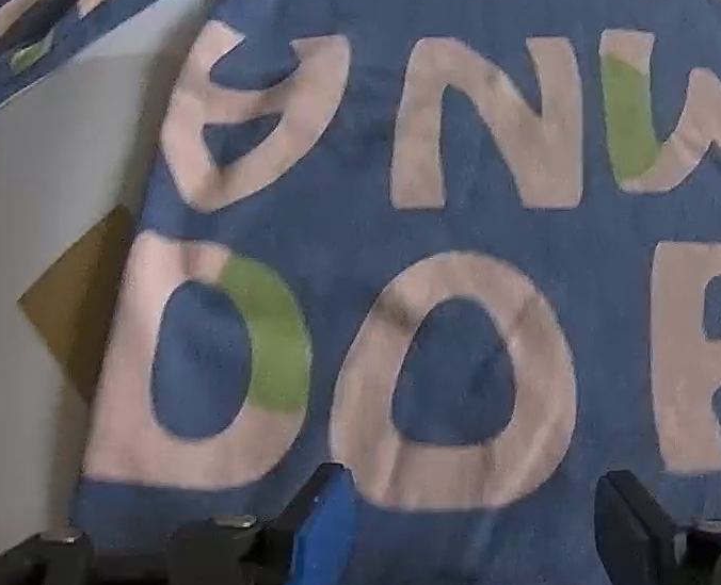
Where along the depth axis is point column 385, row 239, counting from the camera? 22.5 cm, roughly.
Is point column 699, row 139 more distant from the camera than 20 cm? Yes
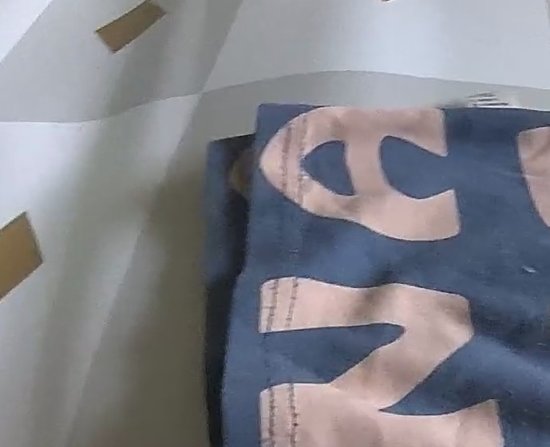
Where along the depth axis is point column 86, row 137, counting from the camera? 30.8 cm, roughly.
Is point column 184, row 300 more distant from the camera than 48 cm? No
